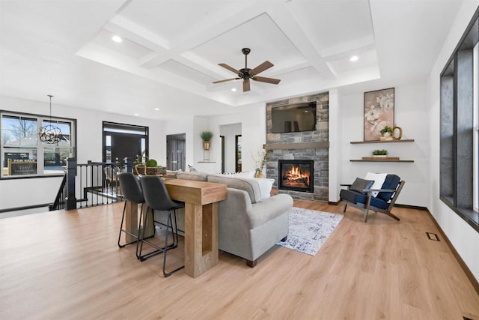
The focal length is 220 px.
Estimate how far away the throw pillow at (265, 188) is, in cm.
267.6
